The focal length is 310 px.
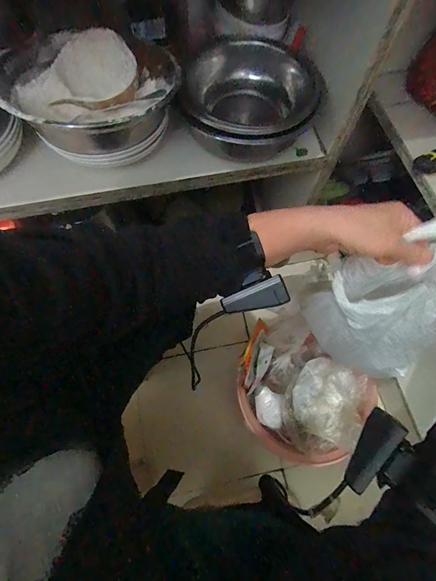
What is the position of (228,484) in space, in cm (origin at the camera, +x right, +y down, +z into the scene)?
(2.4, 43.1, 69.1)

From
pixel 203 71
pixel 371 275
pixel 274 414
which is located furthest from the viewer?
pixel 274 414

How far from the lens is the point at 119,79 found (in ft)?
1.481

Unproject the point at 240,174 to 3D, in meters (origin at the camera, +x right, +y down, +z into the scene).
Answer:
(0.037, -0.195, 0.523)

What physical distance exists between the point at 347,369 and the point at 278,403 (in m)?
0.165

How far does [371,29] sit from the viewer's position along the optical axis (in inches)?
14.36

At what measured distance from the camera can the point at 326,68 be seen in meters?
0.418

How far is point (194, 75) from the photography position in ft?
1.638

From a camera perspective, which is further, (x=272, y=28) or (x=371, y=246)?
(x=272, y=28)

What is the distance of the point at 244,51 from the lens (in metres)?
0.504

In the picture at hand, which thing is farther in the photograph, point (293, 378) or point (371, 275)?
point (293, 378)

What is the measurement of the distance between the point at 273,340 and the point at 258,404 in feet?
0.500

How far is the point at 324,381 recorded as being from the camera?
0.681 metres

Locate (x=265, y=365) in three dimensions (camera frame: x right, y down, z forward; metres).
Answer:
(0.101, 0.157, 0.657)

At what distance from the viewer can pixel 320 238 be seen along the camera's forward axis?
30.5 centimetres

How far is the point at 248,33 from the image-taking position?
523mm

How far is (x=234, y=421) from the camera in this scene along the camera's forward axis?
761mm

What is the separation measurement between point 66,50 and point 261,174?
0.350m

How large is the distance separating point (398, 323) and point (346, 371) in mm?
311

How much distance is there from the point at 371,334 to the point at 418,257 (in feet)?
0.437

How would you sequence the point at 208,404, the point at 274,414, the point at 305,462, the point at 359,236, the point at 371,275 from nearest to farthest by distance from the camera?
the point at 359,236
the point at 371,275
the point at 305,462
the point at 274,414
the point at 208,404

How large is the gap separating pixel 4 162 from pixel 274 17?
49.4 cm

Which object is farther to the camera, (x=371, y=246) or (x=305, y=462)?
(x=305, y=462)
